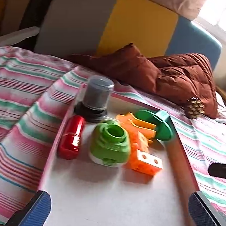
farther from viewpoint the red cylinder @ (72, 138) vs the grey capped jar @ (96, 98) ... the grey capped jar
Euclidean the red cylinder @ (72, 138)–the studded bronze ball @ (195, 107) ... 38.2 cm
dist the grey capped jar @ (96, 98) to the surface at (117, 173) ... 12.1 cm
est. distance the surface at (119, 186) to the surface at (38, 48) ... 100.8 cm
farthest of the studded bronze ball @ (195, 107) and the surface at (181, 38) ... the surface at (181, 38)
